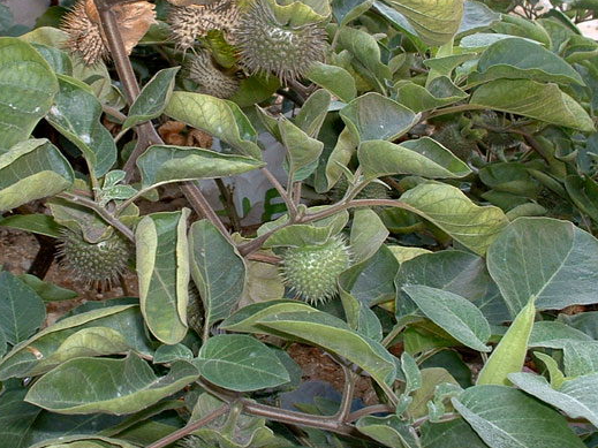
**Question:** How long is the large oval leaf at (108,386) in reality?
1. 1.8 inches
2. 3.0 inches
3. 1.1 inches
4. 5.0 inches
**Answer:** 2.

**Question:** distance the green spiny seed pod at (278,45) and the green leaf at (317,334)
1. 15.1 inches
2. 7.0 inches
**Answer:** 2.

**Question:** Looking at this photo, what's the depth of the dried brown seed pod at (92,30)?
1. 24.3 inches
2. 16.9 inches
**Answer:** 1.

**Question:** How long is the green spiny seed pod at (278,45) at its longest point?
1. 2.0 inches
2. 4.3 inches
3. 20.0 inches
4. 9.3 inches
**Answer:** 1.

